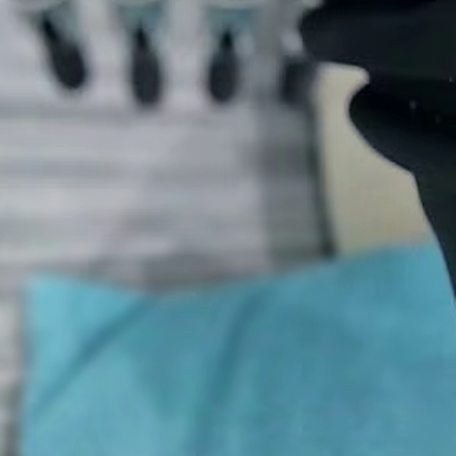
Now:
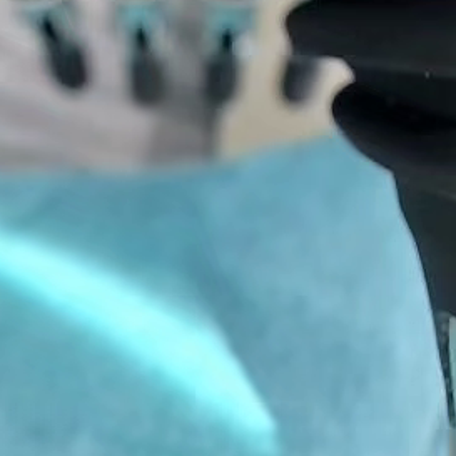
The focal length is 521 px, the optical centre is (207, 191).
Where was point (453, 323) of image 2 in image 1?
on the gripper
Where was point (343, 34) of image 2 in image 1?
on the gripper
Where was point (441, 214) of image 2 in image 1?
on the gripper
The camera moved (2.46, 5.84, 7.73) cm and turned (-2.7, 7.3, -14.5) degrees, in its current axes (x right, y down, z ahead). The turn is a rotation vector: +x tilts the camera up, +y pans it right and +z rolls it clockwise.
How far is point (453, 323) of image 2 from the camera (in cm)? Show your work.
In image 1: it moves with the camera, so can't triangulate
Depth by eye: about 9.2 cm
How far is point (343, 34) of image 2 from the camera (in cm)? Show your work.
In image 1: it moves with the camera, so can't triangulate
Depth by eye: about 6.9 cm
